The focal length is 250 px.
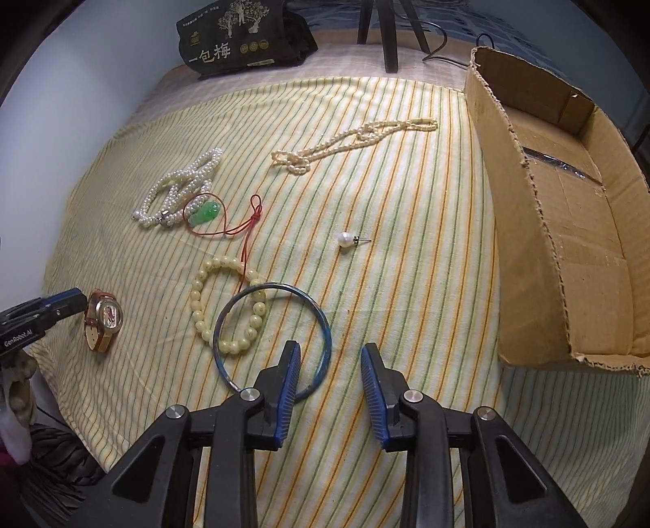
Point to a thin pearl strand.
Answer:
(358, 134)

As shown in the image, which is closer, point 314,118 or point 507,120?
point 507,120

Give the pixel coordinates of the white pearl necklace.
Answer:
(178, 190)

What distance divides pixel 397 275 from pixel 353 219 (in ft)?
0.145

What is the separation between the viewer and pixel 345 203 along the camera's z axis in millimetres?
155

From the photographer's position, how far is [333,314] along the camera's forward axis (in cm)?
13.6

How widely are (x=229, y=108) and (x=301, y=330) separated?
27.0 cm

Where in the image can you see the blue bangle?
(325, 325)

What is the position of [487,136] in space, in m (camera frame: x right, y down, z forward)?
(0.107, -0.097, 0.120)

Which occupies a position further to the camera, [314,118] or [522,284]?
[314,118]

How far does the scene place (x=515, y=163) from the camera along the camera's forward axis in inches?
3.21

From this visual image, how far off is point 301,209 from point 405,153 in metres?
0.088

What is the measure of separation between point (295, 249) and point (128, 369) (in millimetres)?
176

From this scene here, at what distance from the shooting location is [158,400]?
13.9 centimetres

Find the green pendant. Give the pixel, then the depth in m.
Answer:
(204, 213), 0.176 m

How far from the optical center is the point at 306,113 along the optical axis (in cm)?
19.4

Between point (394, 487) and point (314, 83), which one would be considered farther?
point (314, 83)

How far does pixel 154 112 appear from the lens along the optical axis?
0.971 feet

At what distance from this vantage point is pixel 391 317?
12.9 cm

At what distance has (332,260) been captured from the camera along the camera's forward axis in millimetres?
145

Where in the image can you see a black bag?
(228,44)

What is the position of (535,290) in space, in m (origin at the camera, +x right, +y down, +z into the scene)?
(0.083, 0.003, 0.074)

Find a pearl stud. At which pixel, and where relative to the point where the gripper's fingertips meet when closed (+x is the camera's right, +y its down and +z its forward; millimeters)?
(345, 240), offset (10, -61, 13)
